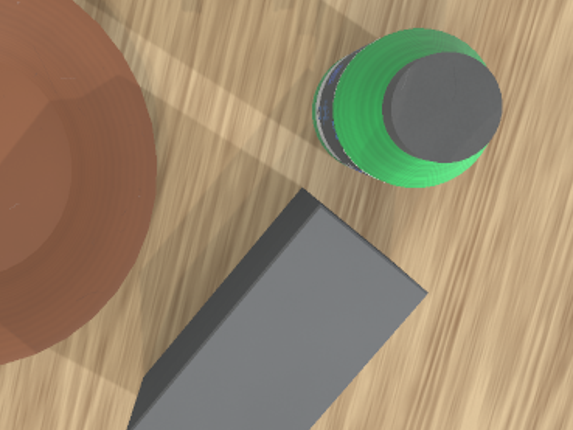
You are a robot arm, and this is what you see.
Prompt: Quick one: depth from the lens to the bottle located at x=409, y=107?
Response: 22.2 centimetres.

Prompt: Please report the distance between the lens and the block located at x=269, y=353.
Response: 27.4 centimetres.

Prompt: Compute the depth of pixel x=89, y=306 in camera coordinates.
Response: 32.0 centimetres.

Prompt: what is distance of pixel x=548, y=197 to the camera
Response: 34.3 centimetres.

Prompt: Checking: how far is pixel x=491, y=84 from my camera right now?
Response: 22.3 centimetres.

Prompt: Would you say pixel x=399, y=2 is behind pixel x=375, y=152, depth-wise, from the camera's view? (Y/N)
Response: Y.

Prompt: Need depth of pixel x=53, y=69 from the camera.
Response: 31.2 centimetres.

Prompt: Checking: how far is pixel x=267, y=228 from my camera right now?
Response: 33.3 centimetres.

